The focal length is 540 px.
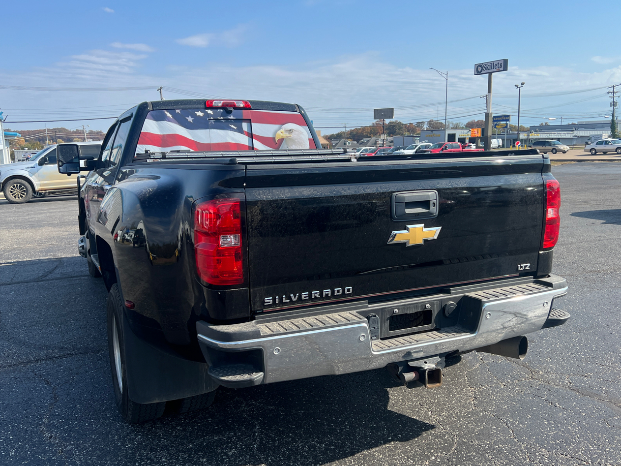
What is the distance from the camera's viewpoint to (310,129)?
5801 millimetres

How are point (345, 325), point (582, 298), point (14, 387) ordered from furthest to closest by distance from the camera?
1. point (582, 298)
2. point (14, 387)
3. point (345, 325)

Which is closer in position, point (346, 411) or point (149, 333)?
point (149, 333)

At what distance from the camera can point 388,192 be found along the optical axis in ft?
9.11

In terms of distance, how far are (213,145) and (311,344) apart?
9.98 feet

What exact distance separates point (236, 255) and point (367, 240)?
2.26 feet

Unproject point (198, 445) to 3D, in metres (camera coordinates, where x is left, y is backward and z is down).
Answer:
(0.65, -3.15, 1.24)

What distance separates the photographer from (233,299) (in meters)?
2.52

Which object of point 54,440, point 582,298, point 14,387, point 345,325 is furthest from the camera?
point 582,298

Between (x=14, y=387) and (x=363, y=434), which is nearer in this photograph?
(x=363, y=434)

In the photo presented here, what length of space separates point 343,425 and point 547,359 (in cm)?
200

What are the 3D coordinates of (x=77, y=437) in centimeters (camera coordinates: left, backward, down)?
(140, -326, 123)

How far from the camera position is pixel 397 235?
283 centimetres

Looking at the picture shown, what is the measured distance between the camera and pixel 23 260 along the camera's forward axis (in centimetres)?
876

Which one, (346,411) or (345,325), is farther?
(346,411)

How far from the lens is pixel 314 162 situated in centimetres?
279

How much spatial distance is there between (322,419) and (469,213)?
5.17 feet

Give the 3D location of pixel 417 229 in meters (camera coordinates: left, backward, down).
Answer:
(-0.57, -2.89, -0.02)

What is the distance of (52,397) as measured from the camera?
3.79m

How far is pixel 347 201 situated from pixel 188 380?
1.34 m

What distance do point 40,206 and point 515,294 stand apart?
18.5 m

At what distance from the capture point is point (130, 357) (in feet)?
9.81

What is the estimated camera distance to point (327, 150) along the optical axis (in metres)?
4.71
